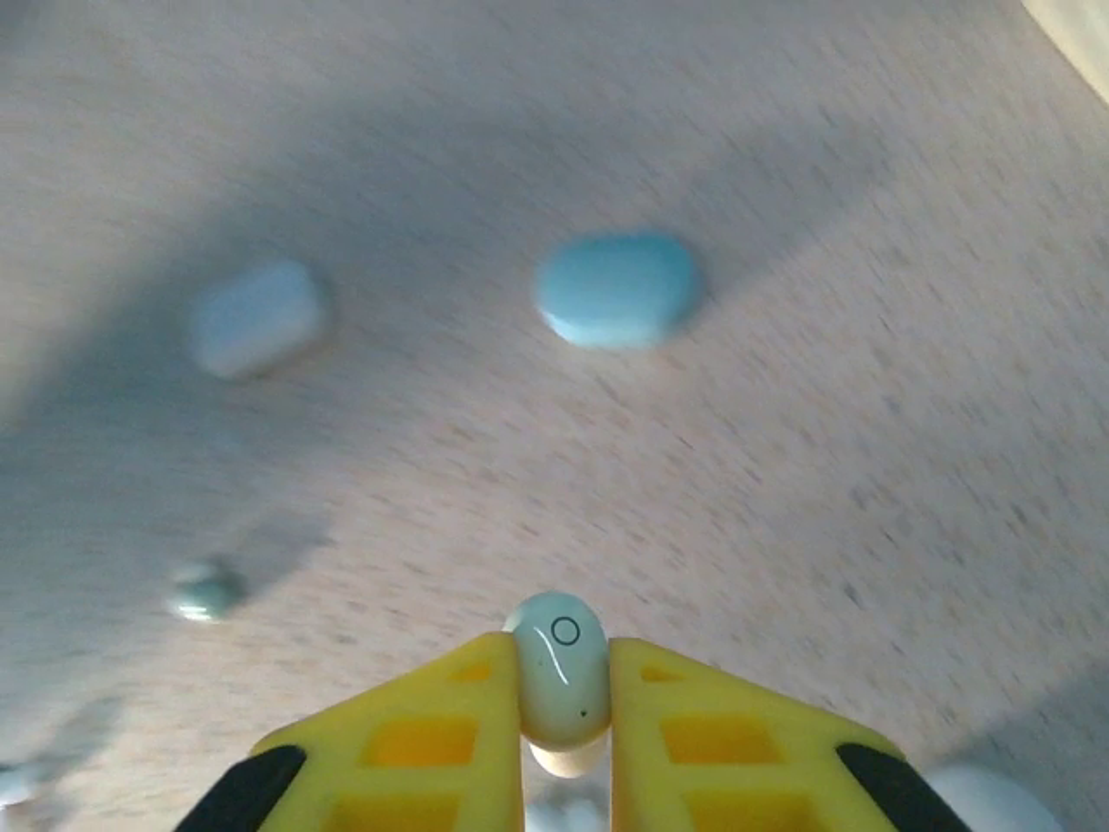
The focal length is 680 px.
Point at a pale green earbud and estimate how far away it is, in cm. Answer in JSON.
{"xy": [564, 671], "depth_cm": 8.8}
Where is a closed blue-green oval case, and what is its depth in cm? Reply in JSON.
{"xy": [619, 286], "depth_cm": 24.7}
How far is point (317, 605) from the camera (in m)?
0.254
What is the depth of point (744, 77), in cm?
30.6
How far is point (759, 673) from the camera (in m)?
0.213
